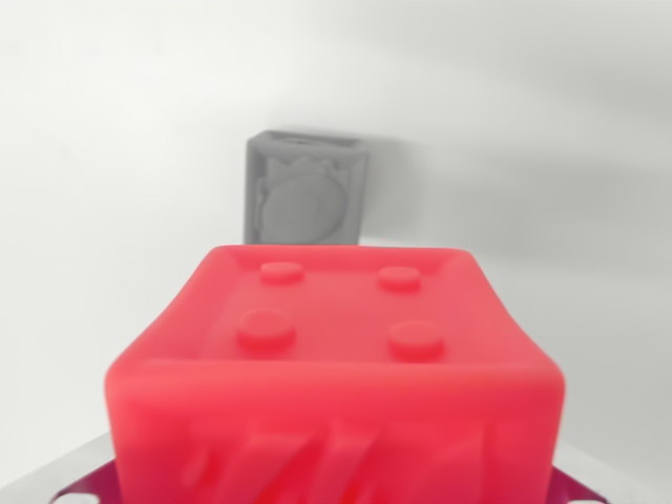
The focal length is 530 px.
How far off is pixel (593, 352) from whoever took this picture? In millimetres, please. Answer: 316
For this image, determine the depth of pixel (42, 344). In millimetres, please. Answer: 317
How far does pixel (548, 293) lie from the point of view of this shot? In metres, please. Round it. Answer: 0.31
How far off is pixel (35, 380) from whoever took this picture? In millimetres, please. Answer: 324
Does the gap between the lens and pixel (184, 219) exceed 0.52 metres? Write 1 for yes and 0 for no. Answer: 0
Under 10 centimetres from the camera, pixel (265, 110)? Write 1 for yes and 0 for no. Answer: 0
